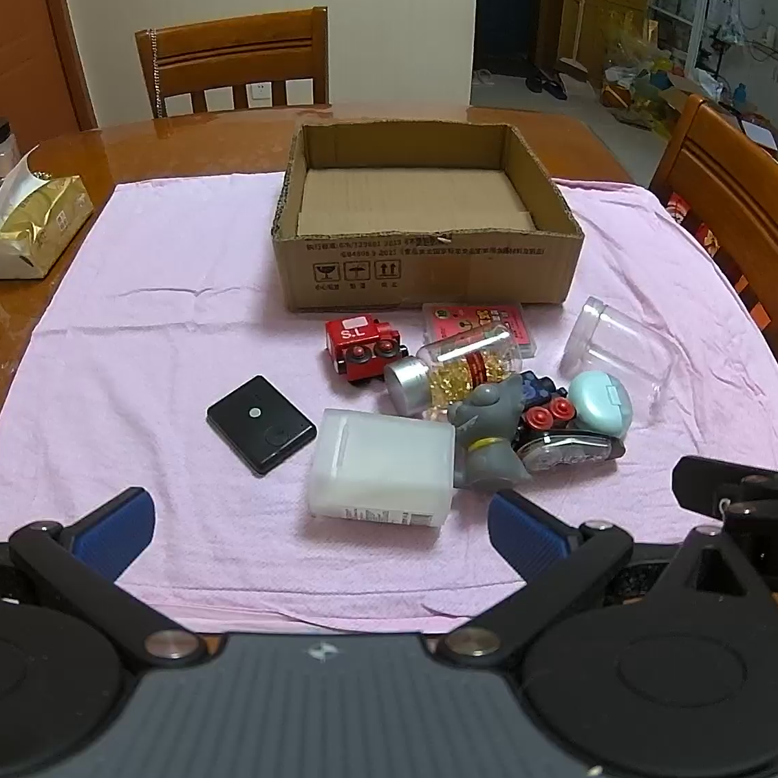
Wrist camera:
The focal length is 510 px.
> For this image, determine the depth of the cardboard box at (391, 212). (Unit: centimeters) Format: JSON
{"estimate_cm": 50}
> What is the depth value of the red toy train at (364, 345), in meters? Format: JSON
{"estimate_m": 0.37}
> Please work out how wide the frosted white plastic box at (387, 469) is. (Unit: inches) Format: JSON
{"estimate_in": 3}
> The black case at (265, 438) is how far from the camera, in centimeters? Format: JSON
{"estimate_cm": 34}
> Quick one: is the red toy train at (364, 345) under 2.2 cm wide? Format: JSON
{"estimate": false}
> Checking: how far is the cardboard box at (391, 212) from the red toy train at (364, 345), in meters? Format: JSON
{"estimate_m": 0.20}
